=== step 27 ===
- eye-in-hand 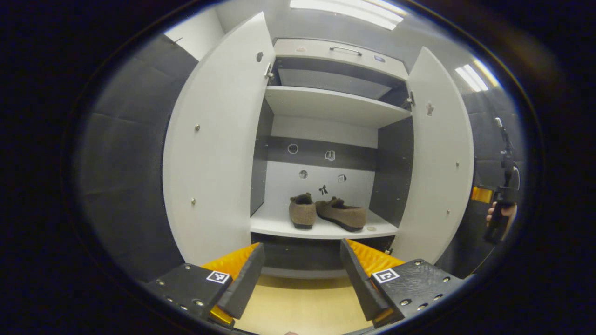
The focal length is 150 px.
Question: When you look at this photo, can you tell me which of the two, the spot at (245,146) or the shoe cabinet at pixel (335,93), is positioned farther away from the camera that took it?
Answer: the shoe cabinet at pixel (335,93)

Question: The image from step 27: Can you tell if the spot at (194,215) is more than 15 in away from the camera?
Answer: nope

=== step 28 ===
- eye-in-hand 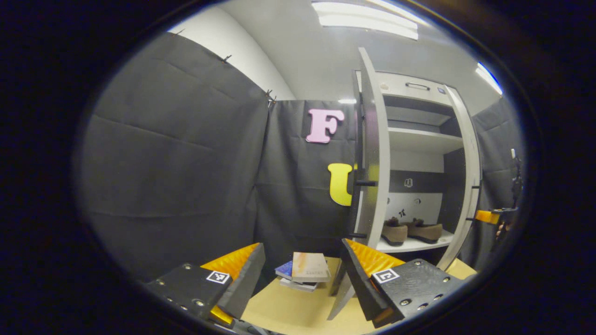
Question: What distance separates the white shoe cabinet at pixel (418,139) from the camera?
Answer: around 17.3 in

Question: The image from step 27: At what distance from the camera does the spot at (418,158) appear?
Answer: around 14.0 in

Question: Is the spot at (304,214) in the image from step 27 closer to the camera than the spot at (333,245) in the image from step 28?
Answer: yep

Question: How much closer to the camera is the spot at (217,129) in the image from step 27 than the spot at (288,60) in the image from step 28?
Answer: 67.7 in

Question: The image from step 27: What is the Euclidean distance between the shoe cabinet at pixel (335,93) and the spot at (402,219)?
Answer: around 20.4 in

